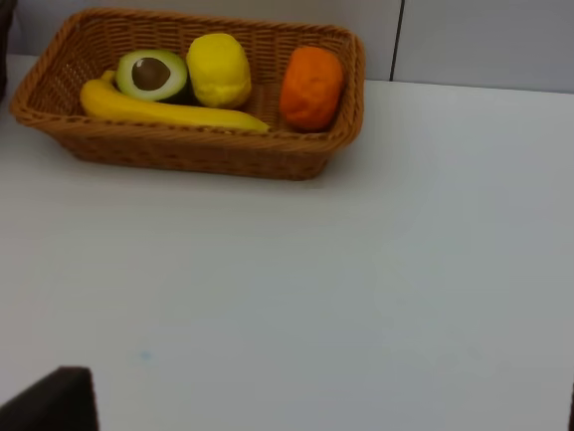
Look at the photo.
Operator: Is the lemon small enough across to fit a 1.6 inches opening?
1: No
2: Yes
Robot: 1
